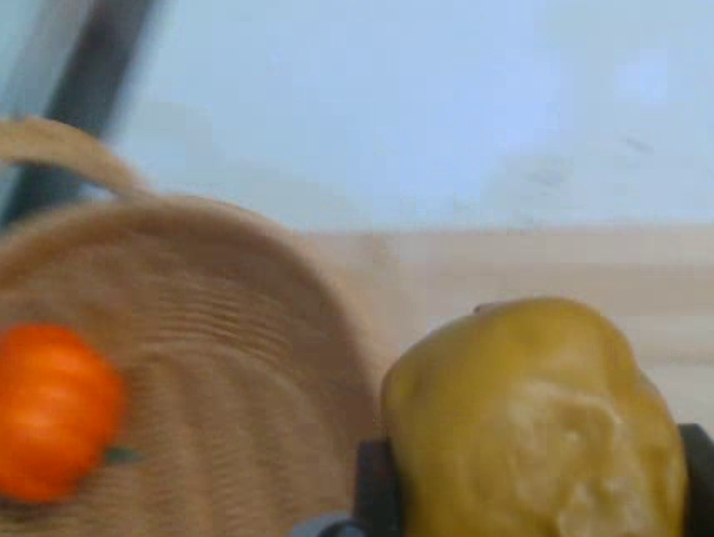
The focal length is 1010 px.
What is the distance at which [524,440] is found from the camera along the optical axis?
0.15m

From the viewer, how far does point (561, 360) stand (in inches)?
6.33

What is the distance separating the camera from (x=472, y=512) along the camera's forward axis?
152mm

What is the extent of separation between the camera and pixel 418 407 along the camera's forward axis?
6.52 inches

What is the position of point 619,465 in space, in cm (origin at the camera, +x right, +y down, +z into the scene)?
(4.0, 3.0, 15.4)

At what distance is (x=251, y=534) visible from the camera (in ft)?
1.39

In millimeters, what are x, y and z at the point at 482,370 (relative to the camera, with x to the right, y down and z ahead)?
(20, 16, 161)

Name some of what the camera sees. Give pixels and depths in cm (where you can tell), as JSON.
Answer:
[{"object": "orange tomato", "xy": [35, 412]}, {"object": "yellow-brown potato", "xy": [542, 475], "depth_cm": 15.2}]

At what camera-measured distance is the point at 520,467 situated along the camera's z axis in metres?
0.15

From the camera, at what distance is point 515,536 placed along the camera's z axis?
150 millimetres

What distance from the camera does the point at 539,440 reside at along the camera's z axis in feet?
0.51
